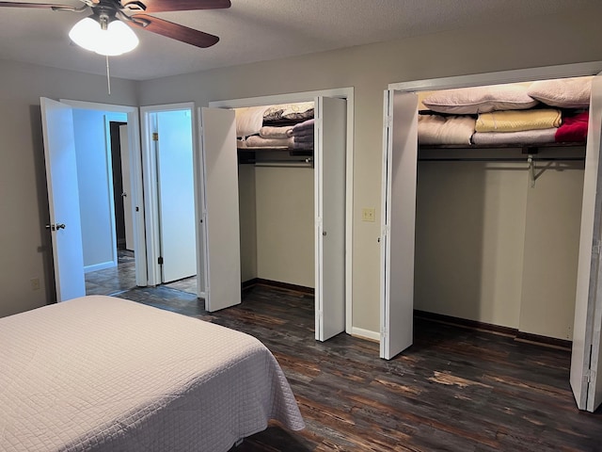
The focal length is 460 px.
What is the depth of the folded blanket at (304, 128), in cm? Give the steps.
Opposite edges: (292, 130), (313, 130)
Real span ≈ 20.9 cm
Span in the image = 313 - 292 = 21 px
Depth = focal length * real span / span in the image = 460 * 20.9 / 21 = 457.8 cm
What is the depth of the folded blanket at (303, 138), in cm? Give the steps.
Opposite edges: (293, 138), (314, 138)
Real span ≈ 19.7 cm
Span in the image = 314 - 293 = 21 px
Depth = focal length * real span / span in the image = 460 * 19.7 / 21 = 431.5 cm
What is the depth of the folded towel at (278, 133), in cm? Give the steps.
Opposite edges: (259, 132), (291, 131)
Real span ≈ 33.1 cm
Span in the image = sqrt((291 - 259)^2 + (132 - 131)^2) = 32 px
Depth = focal length * real span / span in the image = 460 * 33.1 / 32 = 475.8 cm
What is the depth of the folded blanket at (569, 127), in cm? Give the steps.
Opposite edges: (555, 133), (587, 133)
Real span ≈ 23.0 cm
Span in the image = 587 - 555 = 32 px
Depth = focal length * real span / span in the image = 460 * 23.0 / 32 = 330.6 cm
